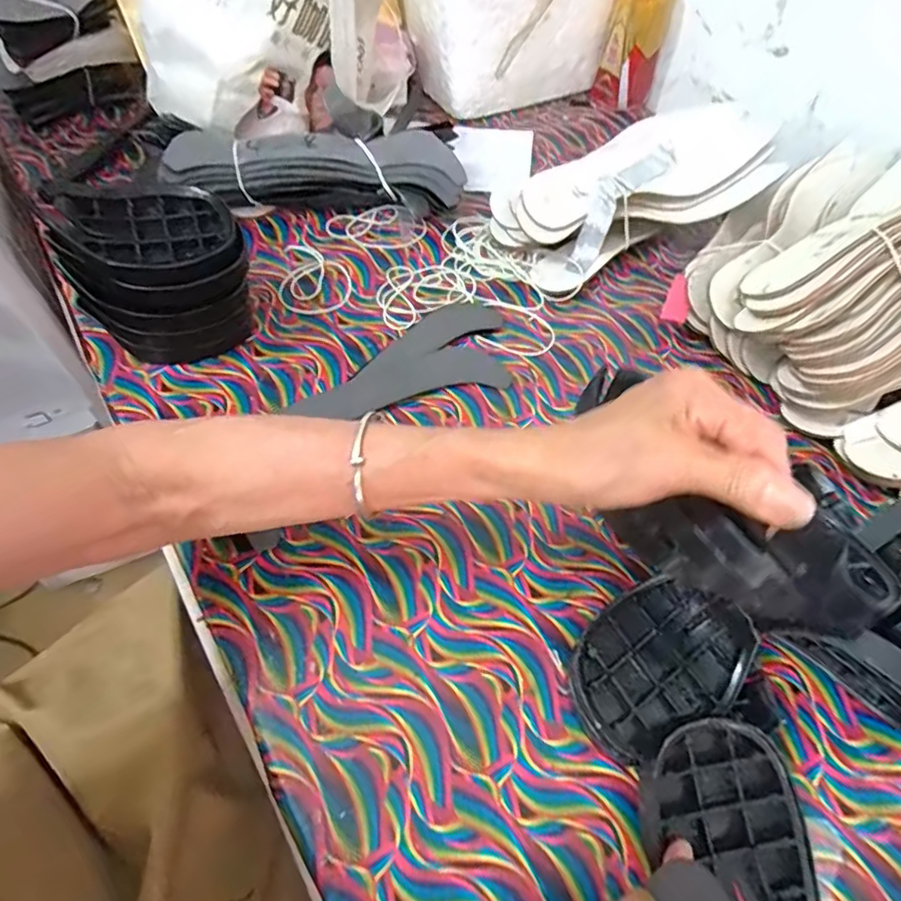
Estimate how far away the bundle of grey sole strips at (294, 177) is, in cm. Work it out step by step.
Endpoints: (159, 174), (466, 174)
Physical size ≈ 31.5 cm
Size in pixels = 466 - 159 = 307 px
Focal length ≈ 570 px
Depth = focal length × physical size / size in pixels = 570 × 31.5 / 307 = 58.5 cm
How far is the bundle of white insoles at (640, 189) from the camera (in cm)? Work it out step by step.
Endpoints: (514, 247), (768, 123)
Physical size ≈ 28.9 cm
Size in pixels = √((768 - 514)² + (247 - 123)²) = 283 px
Depth = focal length × physical size / size in pixels = 570 × 28.9 / 283 = 58.2 cm
